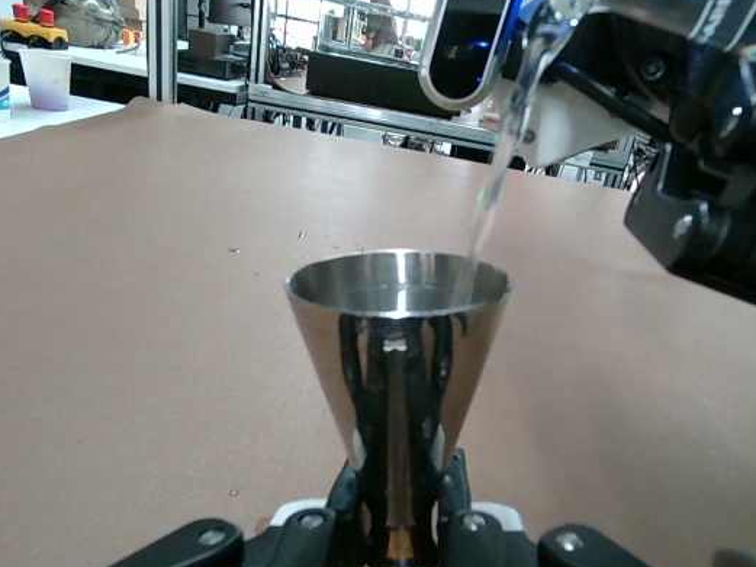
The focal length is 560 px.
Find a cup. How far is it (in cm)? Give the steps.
Pixel: (48, 67)
Edge pixels: (44, 50), (44, 109)
Size in pixels = 109 − 50 = 59 px
Real size ≈ 9.6 cm
Distance = focal length × real size / size in pixels = 560 × 9.6 / 59 = 91.1 cm
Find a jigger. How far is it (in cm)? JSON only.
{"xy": [399, 353], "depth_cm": 10.0}
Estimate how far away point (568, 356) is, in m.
0.461
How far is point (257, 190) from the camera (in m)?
0.711
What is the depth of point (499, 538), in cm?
11.4
